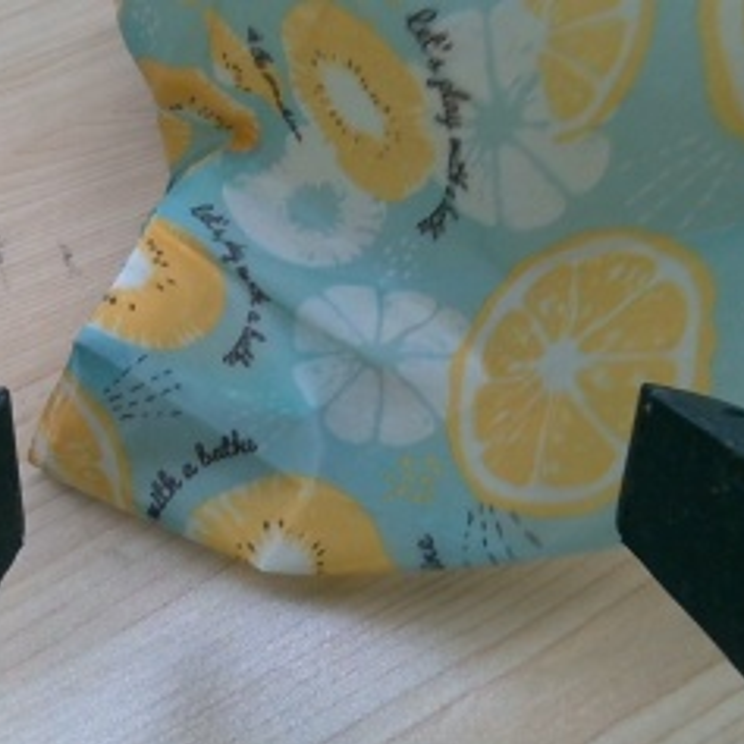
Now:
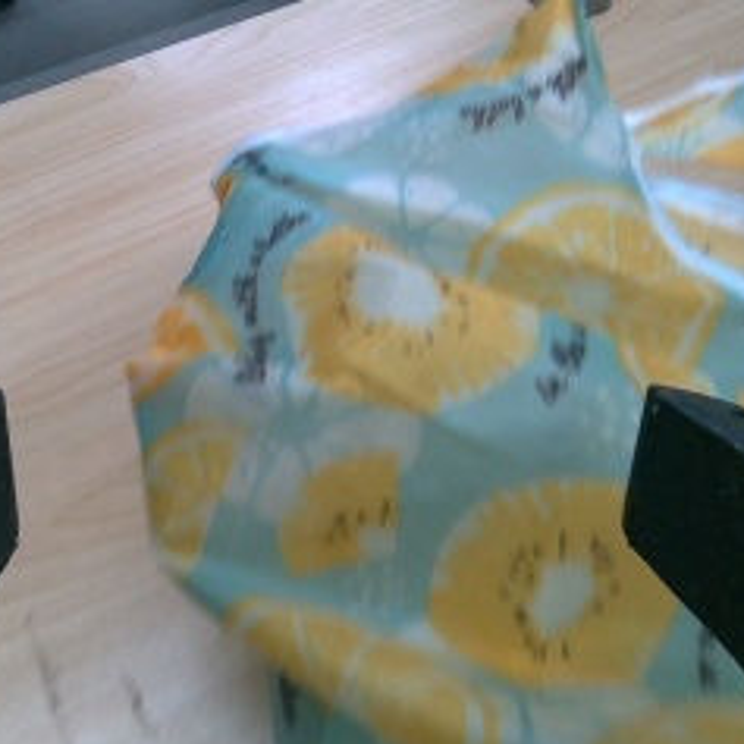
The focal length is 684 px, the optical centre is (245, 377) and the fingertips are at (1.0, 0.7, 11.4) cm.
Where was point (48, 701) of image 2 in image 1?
out of view
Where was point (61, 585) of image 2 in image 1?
[13, 190]
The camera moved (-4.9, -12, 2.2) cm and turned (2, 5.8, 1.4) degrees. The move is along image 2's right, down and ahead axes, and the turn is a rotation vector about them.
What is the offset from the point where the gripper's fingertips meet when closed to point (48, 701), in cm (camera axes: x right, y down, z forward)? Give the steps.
Same point in image 1: out of view, so can't triangulate
Depth by eye ≈ 19.1 cm
Right of the camera = (x − centre x) × depth / focal length = (48 − 245) × 19.1 / 684 = -5.5 cm
Down from the camera = (y − centre y) × depth / focal length = (701 − 377) × 19.1 / 684 = 9.0 cm
From the fingertips = (right, down, depth) − fingertips = (-5.5, 9.0, 19.1) − (1.0, 0.7, 11.4) = (-6.5, 8.3, 7.7) cm
Between the fingers? no
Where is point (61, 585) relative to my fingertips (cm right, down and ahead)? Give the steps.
Same point in image 1: (13, 190)
Lens distortion: small
Without the rotation = (13, 190) rotated by (-2, -5.8, -1.4) degrees = (-69, 215)
Shift in y = 215 − 585 = -370 px
Pixels from centre = 215 − 377 = -162 px
Depth = (focal length × move down − pixels from centre × move ahead) / shift = (684 × (-12) − (-162) × 2.2) / (-370) = (-8208 − (-356.4)) / (-370) = -7851.6 / (-370) = 21.2 cm
Right of the camera = (x − centre x) × depth / focal length = (61 − 245) × 21.2 / 684 = -5.7 cm
Down from the camera = (y − centre y) × depth / focal length = (585 − 377) × 21.2 / 684 = 6.4 cm
From the fingertips = (right, down, depth) − fingertips = (-5.7, 6.4, 21.2) − (1.0, 0.7, 11.4) = (-6.7, 5.7, 9.8) cm
Between the fingers? no
